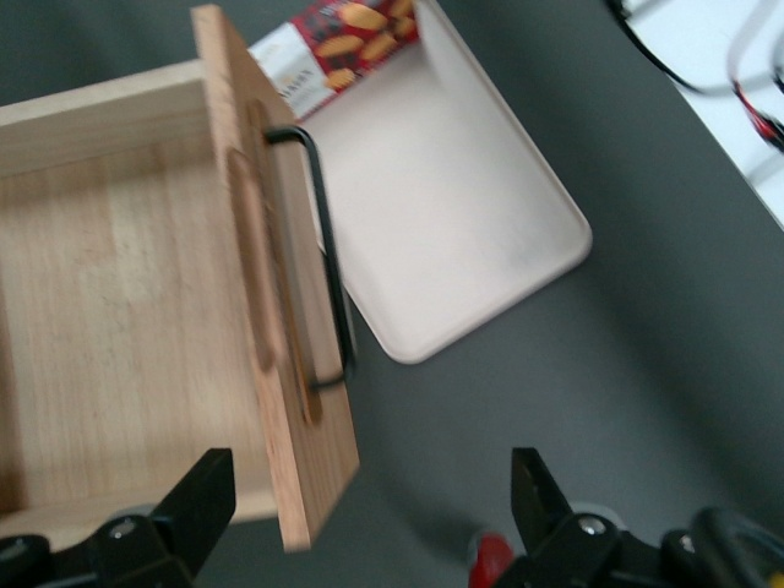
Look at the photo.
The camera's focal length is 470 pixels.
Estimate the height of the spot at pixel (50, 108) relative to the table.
Its height is 0.277m.

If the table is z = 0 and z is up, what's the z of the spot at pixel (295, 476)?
Its height is 0.320m.

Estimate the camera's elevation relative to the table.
It's 0.546m up.

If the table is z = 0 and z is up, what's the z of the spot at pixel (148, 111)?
It's 0.256m up.

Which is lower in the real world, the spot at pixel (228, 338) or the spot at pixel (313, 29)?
It's the spot at pixel (313, 29).

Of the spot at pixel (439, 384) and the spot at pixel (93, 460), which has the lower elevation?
It's the spot at pixel (439, 384).

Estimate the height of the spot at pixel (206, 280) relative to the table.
Its height is 0.220m.

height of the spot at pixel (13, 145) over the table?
Its height is 0.256m.

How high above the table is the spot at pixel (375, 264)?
It's 0.000m up.

